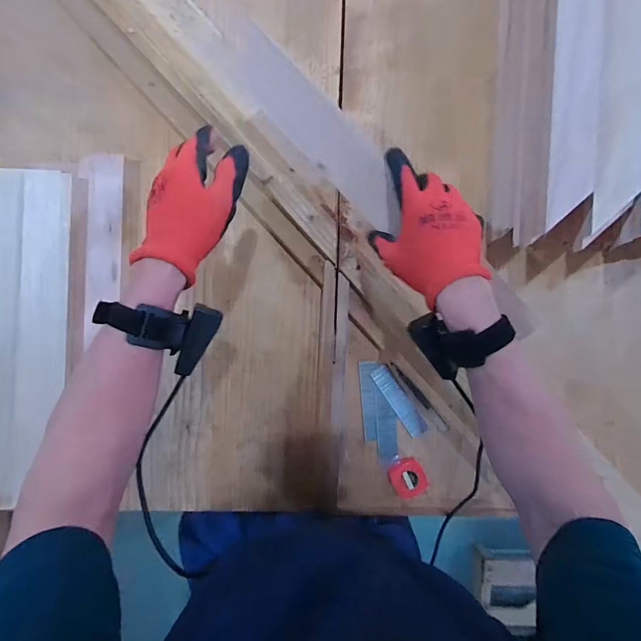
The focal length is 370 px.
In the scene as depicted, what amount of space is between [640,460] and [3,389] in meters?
0.92

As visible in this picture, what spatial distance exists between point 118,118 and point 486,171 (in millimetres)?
543

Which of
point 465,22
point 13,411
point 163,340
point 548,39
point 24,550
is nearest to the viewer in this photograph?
point 24,550

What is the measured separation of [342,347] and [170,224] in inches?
10.23

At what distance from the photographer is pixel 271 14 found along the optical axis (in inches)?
21.50

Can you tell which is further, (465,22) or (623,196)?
(465,22)

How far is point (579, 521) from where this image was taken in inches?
11.21

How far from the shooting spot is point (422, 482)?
0.53m

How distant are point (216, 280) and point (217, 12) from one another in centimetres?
39.3

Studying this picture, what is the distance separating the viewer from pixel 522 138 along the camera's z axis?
0.47 meters

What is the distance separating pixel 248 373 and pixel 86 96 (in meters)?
0.47

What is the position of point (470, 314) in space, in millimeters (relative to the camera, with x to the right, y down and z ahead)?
(136, -6, 333)

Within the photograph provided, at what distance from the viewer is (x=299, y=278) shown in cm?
53.3

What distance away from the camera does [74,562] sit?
0.881 ft

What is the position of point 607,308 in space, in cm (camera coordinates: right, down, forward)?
(42.6, -1.8, 54.5)

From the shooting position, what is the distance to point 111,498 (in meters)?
0.30

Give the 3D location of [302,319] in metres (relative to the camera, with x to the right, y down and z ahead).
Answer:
(-0.026, -0.002, 0.534)

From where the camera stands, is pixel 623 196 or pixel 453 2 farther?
pixel 453 2

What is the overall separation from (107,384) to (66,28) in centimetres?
55.6

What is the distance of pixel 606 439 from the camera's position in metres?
0.54

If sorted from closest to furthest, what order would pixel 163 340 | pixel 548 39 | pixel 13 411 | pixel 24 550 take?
1. pixel 24 550
2. pixel 163 340
3. pixel 548 39
4. pixel 13 411

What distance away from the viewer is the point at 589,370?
546 mm

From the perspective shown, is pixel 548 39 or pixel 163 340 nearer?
pixel 163 340
